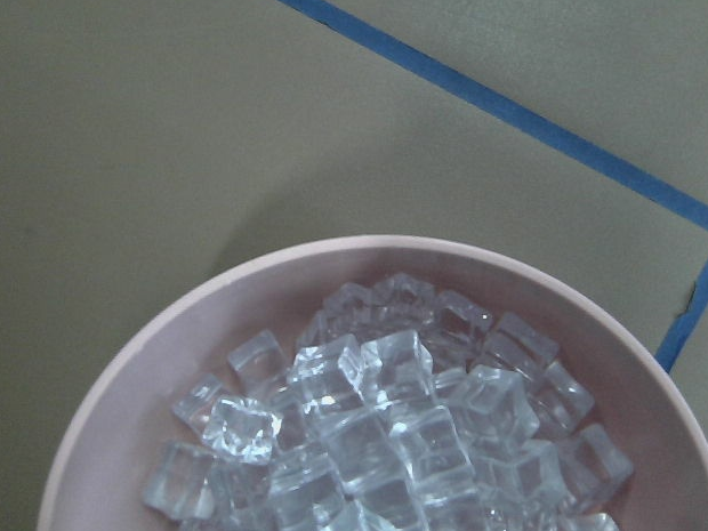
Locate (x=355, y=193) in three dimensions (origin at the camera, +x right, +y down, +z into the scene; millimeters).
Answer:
(1, -34, 245)

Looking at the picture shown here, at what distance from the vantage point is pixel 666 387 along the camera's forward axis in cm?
14.9

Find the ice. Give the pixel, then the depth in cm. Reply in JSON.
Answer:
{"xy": [381, 423], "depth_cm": 18.9}

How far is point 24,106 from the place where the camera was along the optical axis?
9.78 inches

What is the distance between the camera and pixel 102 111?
24.8cm

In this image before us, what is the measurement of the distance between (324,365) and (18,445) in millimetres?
168

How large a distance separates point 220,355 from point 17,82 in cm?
16.6

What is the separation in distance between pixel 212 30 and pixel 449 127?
119 mm

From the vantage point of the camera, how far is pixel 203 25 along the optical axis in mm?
246

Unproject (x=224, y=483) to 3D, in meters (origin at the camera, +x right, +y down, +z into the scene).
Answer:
(-0.048, 0.082, 0.198)

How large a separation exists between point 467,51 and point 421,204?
0.242 feet

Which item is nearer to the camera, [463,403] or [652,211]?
[463,403]

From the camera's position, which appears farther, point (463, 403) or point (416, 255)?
point (463, 403)

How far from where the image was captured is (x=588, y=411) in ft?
0.630

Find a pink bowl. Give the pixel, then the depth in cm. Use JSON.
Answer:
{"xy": [163, 344], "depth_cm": 16.1}

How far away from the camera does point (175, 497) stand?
20.0cm

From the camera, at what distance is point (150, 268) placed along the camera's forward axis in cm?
24.9

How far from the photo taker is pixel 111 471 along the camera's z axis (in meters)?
0.179

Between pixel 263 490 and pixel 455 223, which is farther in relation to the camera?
pixel 455 223
